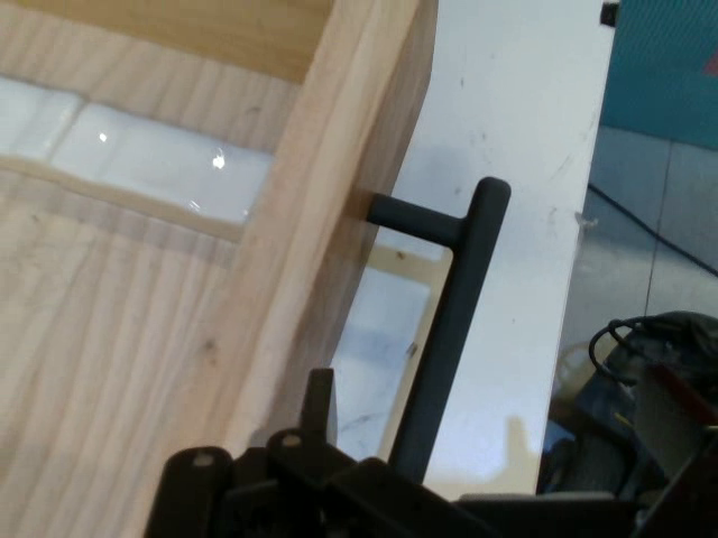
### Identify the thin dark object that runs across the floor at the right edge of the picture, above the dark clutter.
It is a black cable.

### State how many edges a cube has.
A cube has twelve edges.

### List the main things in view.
wooden drawer, black handle, white glossy tiles or blocks, white tabletop, black gripper, cables

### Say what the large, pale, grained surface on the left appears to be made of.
light-coloured wood

### Check whether the distance from the camera to the handle at pixel <454, 304> exceeds 370 millimetres. Return a boolean.
False

### Measure the handle at pixel <454, 304> to the spot at <414, 186>, straight line. Tell me briefly.
Roughly 108 millimetres in a straight line.

